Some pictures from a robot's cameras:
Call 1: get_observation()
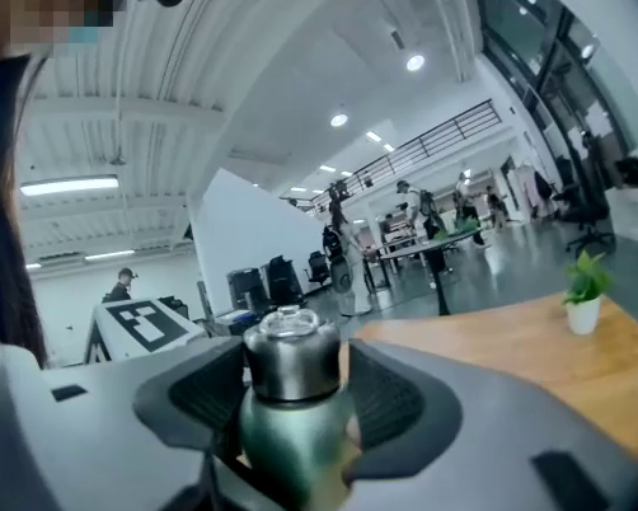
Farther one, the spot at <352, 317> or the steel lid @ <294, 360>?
the spot at <352, 317>
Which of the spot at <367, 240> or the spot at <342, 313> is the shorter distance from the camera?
the spot at <342, 313>
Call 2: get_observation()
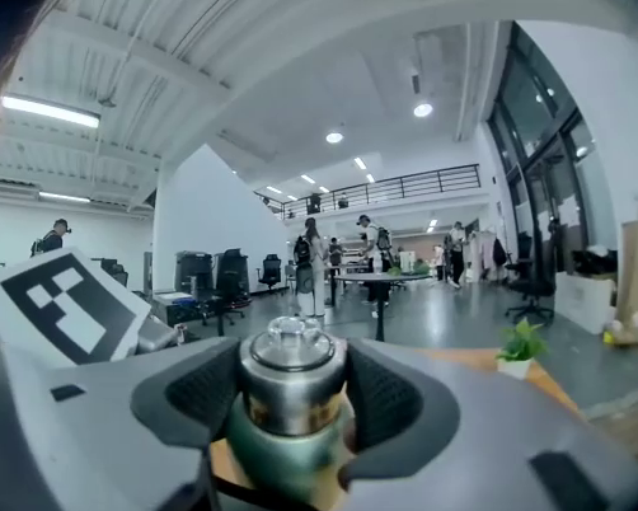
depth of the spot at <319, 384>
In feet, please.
0.3 feet
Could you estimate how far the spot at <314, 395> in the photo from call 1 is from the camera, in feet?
0.3 feet
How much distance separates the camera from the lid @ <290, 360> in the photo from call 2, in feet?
0.3 feet
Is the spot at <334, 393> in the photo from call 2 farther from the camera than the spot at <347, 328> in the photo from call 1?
nope
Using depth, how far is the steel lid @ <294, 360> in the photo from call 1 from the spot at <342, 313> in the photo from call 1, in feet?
9.6 feet
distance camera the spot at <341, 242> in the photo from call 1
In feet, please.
8.5 feet
